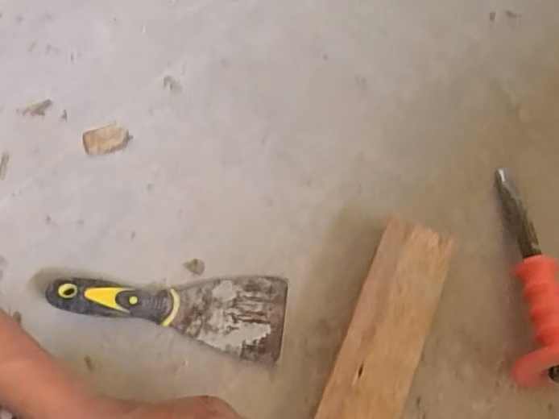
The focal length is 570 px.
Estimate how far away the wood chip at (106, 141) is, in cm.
56.0
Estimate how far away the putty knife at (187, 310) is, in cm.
47.8
